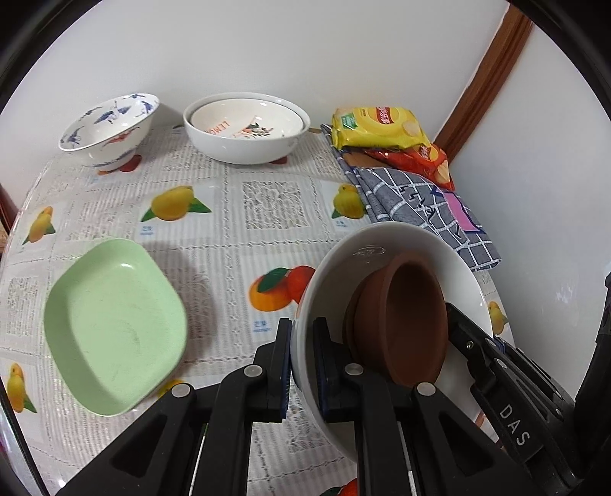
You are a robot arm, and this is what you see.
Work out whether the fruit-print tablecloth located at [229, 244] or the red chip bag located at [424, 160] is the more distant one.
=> That's the red chip bag.
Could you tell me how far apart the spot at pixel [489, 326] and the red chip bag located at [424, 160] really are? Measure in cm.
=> Straight line: 39.3 centimeters.
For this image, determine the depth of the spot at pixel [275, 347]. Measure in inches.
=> Somewhere near 3.5 inches.
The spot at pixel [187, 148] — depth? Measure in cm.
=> Roughly 31.6 centimeters.
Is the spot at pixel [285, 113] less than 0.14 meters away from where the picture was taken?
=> No
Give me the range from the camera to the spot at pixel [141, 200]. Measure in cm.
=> Approximately 24.1 centimeters.
